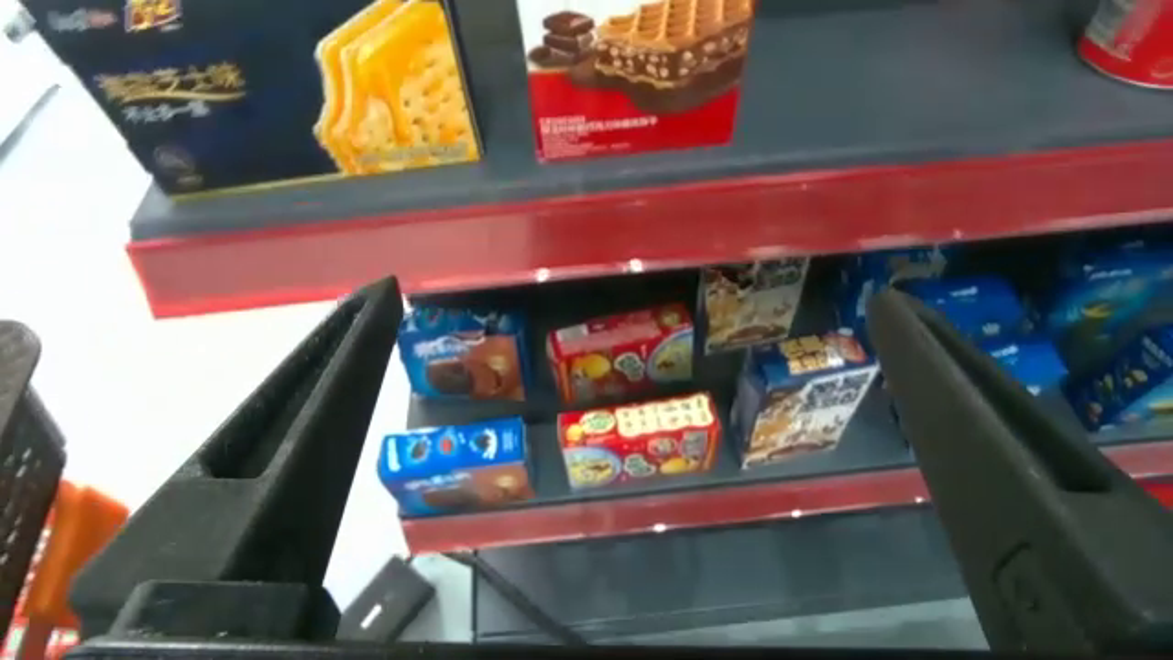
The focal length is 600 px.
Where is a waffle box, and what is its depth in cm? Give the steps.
Position in the image: (259, 92)
Endpoints: (94, 97), (466, 97)
Apparent span = 466 − 94 = 372 px
Physical span ≈ 15.4 cm
Depth = focal length × physical span / apparent span = 600 × 15.4 / 372 = 24.8 cm
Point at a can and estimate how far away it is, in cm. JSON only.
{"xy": [1126, 44], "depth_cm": 30.2}
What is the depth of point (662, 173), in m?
0.28
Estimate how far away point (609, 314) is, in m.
0.66
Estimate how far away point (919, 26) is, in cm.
35.3
